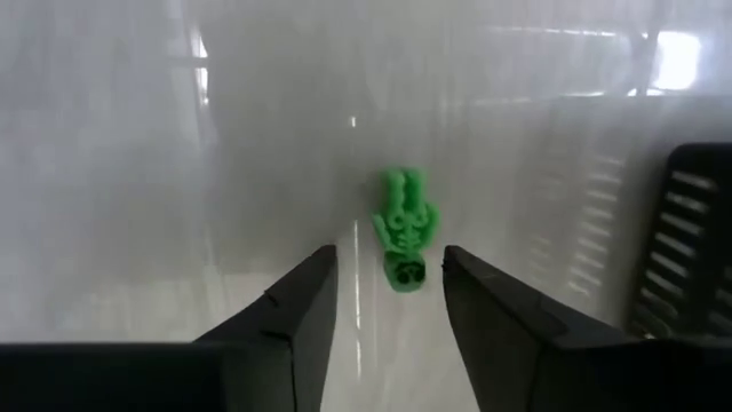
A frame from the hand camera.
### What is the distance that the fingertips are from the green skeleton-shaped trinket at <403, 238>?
The green skeleton-shaped trinket at <403, 238> is 13 mm away.

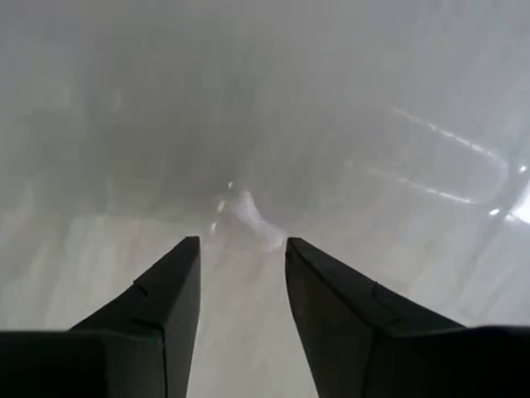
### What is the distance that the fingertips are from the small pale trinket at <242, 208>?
The small pale trinket at <242, 208> is 23 mm away.

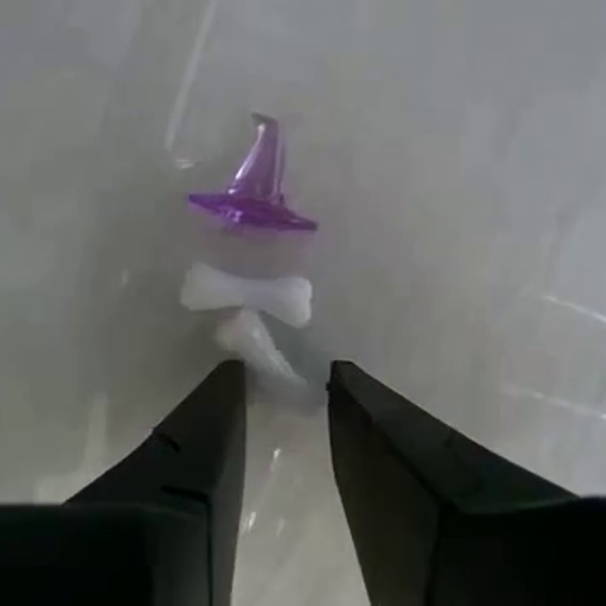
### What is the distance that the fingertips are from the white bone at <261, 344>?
The white bone at <261, 344> is 13 mm away.

